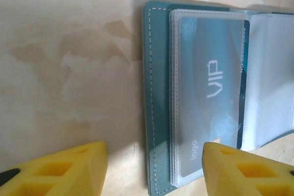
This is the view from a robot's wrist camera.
In this image, the blue card marked VIP @ (215, 83) sits on the gripper's right.
Relative to where the jaws point in the wrist view, the blue card marked VIP @ (215, 83) is 2.3 centimeters up.
For the fingertips to be even with the blue card marked VIP @ (215, 83), the arm must advance 2.7 centimeters.
